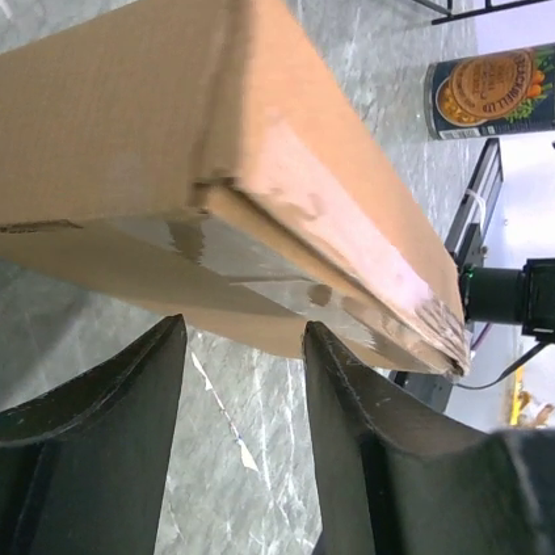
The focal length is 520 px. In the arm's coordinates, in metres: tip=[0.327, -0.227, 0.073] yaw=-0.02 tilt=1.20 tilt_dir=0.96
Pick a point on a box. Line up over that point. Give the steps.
Box: at (167, 155)
Going straight down, the gripper lands at: (105, 317)
Error right in the image ≈ -0.056 m, ignoring height (the point only appears right of the landing spot because of the viewpoint)
Error up in the image ≈ 0.038 m
Image right, in the arm's axes = (cos(yaw), sin(yaw)) = (cos(-0.02), sin(-0.02)) = (1.000, -0.020)
Image up, in the arm's axes = (-sin(yaw), cos(yaw)) = (0.020, 1.000)
Move = error right × image right + error up × image up = -0.056 × (1.000, -0.020) + 0.038 × (0.020, 1.000) = (-0.055, 0.039) m
New position = tip + move = (0.327, -0.227) + (-0.055, 0.039) = (0.272, -0.188) m
Distance to move = √((-0.055)² + 0.039²) = 0.067 m
Lined up before moving (within 0.02 m)? 0.067 ≥ 0.02, so no
